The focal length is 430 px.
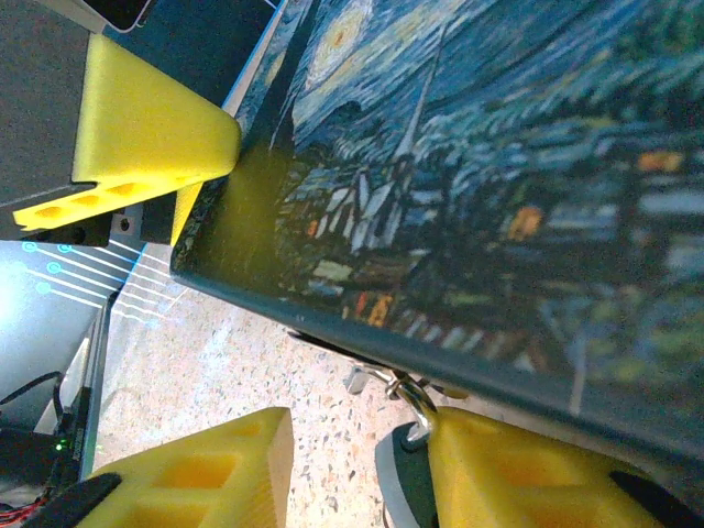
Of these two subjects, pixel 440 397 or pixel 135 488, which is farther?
pixel 440 397

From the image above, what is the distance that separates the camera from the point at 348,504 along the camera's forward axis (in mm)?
137

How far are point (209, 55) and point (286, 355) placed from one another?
575mm

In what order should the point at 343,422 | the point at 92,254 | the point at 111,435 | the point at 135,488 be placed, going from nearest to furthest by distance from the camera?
the point at 135,488 < the point at 343,422 < the point at 111,435 < the point at 92,254

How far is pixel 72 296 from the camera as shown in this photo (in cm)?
67.3

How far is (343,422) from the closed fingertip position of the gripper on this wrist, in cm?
6.4

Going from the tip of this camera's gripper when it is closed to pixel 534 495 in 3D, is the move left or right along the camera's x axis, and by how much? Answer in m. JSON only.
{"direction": "right", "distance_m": 0.024}

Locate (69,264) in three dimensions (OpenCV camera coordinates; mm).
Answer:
(-433, -6, 650)

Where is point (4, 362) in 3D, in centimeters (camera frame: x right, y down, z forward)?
(-55.4, 14.9, 67.7)

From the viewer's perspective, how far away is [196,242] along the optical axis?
0.118 m

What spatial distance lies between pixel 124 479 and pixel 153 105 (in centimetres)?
8.2

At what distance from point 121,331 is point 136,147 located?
47.9cm

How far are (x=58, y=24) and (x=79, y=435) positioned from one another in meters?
0.458

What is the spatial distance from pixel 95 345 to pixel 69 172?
600mm

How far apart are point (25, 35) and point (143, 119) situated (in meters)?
0.030

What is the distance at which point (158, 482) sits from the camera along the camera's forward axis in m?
0.064

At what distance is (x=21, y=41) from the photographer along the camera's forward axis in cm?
9.6

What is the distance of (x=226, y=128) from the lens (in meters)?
0.114

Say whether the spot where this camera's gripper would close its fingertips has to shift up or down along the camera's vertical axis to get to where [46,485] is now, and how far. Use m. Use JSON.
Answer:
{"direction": "down", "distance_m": 0.167}

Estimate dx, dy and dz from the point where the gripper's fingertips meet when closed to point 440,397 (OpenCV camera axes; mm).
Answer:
(24, 3, 33)

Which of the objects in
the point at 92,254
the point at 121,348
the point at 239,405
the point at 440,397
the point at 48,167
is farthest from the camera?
the point at 92,254

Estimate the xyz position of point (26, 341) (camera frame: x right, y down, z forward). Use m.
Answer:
(-0.519, 0.116, 0.676)

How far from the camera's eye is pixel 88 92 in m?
0.096

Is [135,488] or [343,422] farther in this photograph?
[343,422]

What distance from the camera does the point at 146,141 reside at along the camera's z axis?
4.04 inches

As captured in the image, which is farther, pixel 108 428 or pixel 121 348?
pixel 121 348

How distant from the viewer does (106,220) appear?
0.568ft
